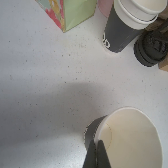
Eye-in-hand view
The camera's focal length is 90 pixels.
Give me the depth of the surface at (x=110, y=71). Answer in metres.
0.248 metres

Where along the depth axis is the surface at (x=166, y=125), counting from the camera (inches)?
9.1 inches

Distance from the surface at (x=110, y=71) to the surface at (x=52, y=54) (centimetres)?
15.0 centimetres

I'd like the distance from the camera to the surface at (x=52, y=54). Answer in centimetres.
23.4 centimetres

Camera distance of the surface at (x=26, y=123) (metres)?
0.184 metres

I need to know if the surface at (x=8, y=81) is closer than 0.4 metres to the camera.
yes

